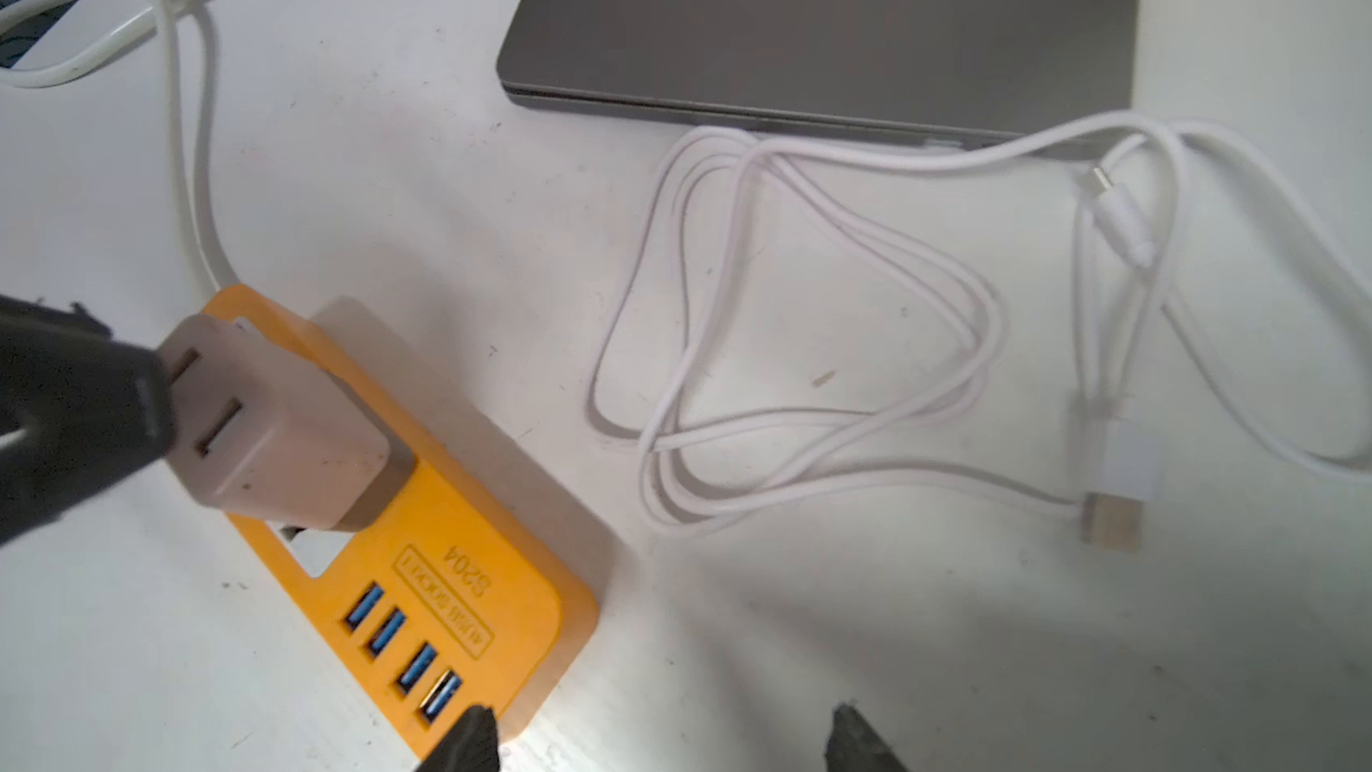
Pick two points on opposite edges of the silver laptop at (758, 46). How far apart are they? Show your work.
Real span ≈ 21.3 cm
Opposite edges: (503, 46), (1133, 46)
Apparent span = 1133 − 503 = 630 px
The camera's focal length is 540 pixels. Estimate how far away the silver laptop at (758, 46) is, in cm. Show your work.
Distance from the camera = focal length × real span ÷ apparent span = 540 × 21.3 ÷ 630 = 18.3 cm
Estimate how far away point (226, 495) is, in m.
0.10
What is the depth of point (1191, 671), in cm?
13.4
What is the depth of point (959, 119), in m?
0.17
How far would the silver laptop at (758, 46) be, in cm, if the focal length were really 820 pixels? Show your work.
Distance from the camera = focal length × real span ÷ apparent span = 820 × 21.3 ÷ 630 = 27.7 cm
